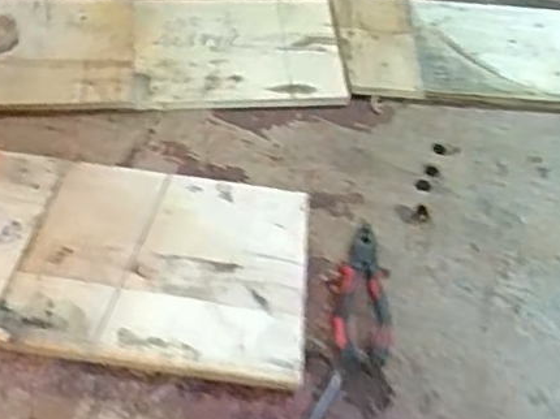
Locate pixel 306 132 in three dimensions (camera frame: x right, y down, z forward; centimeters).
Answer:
(3.4, -9.7, 95.5)

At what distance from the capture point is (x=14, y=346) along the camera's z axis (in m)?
0.71

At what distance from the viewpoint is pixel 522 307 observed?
766 mm

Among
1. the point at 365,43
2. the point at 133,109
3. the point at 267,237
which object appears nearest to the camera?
the point at 267,237

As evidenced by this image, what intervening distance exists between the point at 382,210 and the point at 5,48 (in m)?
0.56

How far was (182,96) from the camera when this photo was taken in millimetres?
973

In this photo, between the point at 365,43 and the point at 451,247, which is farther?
the point at 365,43

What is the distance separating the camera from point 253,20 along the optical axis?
43.89 inches

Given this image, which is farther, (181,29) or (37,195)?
(181,29)

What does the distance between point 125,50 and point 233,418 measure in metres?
0.57

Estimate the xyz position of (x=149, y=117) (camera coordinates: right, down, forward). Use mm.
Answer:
(-163, -115, 951)

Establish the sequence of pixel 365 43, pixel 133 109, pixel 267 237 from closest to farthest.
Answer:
pixel 267 237
pixel 133 109
pixel 365 43

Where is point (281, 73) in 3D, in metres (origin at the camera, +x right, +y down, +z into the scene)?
(0.003, -0.180, 1.003)

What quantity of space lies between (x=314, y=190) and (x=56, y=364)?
34.7cm

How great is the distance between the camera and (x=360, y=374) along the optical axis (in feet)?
2.31

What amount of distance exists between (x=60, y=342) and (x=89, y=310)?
1.62 inches

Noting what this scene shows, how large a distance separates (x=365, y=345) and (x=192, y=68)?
1.547ft

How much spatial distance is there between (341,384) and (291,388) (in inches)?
1.88

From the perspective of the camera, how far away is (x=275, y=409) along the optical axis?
2.250 ft

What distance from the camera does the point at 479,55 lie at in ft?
3.42

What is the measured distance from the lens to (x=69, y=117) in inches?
37.35

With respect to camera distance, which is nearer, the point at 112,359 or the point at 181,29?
the point at 112,359

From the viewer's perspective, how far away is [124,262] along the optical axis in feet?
2.57
